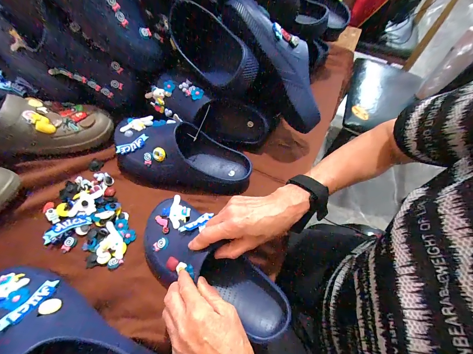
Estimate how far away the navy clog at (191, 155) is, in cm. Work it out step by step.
Edge pixels: (114, 146), (251, 165)
Real span ≈ 27.0 cm
Apparent span = √((251 - 114)² + (165 - 146)²) = 138 px
Focal length ≈ 220 px
Depth = focal length × real span / apparent span = 220 × 27.0 / 138 = 43.0 cm
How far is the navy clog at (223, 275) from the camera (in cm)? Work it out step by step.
Edge pixels: (153, 209), (271, 341)
Real span ≈ 25.8 cm
Apparent span = √((271 - 153)² + (341 - 209)²) = 177 px
Depth = focal length × real span / apparent span = 220 × 25.8 / 177 = 32.1 cm
